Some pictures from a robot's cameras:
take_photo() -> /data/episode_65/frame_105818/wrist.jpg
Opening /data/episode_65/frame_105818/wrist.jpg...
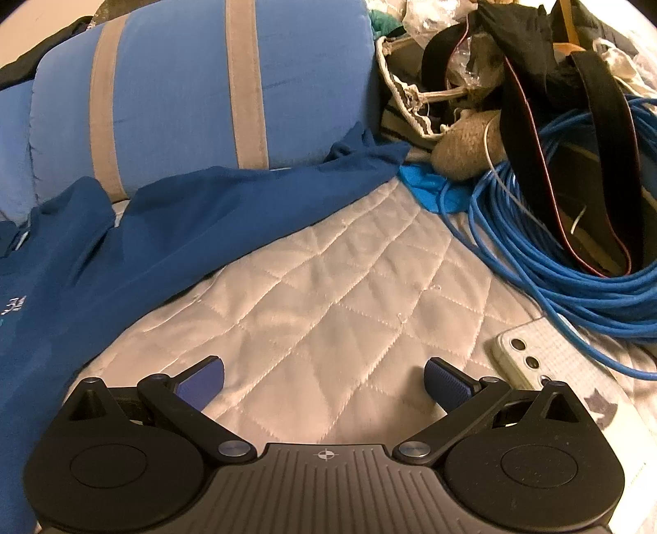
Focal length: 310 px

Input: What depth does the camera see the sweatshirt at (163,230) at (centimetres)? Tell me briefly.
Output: 24.6 centimeters or so.
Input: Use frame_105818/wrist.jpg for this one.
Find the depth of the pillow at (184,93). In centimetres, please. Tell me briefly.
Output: Roughly 31.7 centimeters from the viewpoint.
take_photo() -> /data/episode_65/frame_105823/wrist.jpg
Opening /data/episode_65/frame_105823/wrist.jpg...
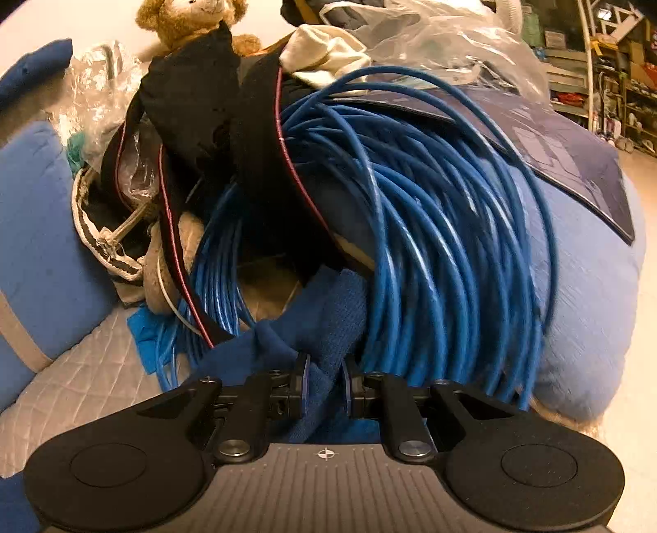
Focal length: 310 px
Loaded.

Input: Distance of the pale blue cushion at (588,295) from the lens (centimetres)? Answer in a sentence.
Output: It's about 13.0 centimeters away.
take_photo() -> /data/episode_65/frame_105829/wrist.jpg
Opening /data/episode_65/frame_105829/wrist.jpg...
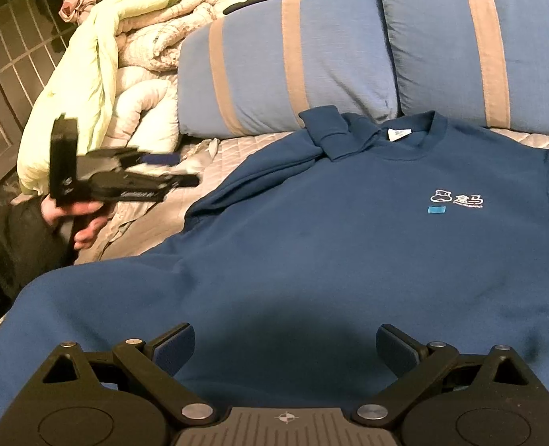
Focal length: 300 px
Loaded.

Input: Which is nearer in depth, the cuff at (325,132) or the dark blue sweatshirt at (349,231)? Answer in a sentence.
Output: The dark blue sweatshirt is closer to the camera.
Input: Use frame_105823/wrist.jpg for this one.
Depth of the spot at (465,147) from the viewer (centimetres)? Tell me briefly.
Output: 16.5 centimeters.
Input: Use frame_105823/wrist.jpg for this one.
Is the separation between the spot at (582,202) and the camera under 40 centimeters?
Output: yep
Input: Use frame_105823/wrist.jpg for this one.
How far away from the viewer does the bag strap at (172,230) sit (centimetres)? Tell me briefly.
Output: Somewhere near 23.3 centimeters.
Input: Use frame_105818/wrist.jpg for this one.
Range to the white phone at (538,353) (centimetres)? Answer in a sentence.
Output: That's 14.8 centimeters.
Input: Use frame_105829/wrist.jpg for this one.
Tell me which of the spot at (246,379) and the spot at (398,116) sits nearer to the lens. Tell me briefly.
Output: Going with the spot at (246,379).
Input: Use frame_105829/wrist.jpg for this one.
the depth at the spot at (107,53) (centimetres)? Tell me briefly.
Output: 58.3 centimeters.
